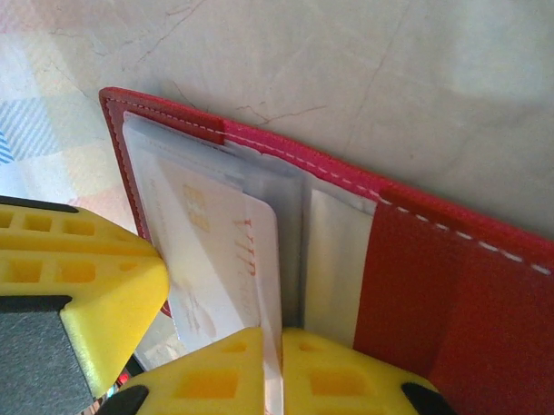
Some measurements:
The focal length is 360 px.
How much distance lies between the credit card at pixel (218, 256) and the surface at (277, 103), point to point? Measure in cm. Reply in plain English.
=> roughly 4cm
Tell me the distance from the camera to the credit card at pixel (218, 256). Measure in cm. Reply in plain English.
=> Around 9cm.
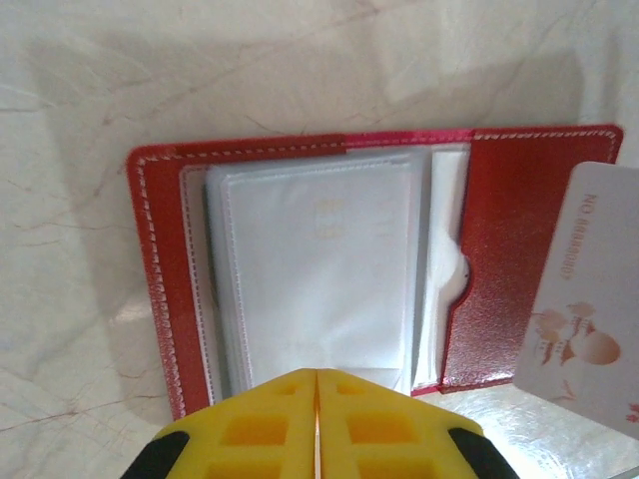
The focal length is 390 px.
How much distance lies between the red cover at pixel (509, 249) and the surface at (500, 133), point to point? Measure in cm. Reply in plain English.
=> roughly 4cm
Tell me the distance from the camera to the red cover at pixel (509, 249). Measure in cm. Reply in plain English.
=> Around 14cm.
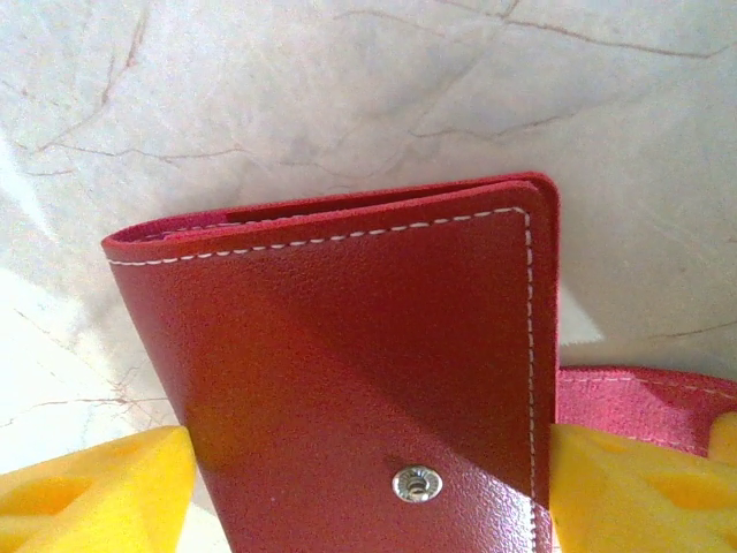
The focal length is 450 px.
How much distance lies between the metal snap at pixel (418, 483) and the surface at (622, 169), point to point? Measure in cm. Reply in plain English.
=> roughly 7cm
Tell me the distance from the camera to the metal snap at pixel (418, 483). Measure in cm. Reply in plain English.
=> Around 9cm.
